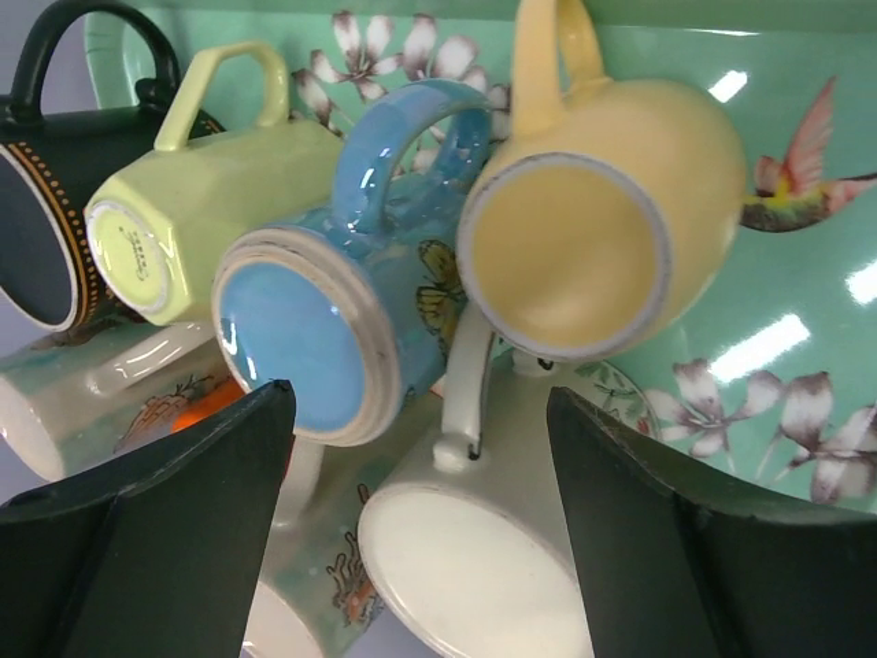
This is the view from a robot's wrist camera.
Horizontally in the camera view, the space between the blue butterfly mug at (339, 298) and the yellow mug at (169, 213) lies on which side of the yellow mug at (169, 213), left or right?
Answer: Right
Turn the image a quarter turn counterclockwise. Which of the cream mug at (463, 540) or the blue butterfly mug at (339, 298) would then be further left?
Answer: The blue butterfly mug
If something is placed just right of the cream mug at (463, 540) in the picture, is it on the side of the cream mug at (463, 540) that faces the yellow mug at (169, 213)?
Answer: No
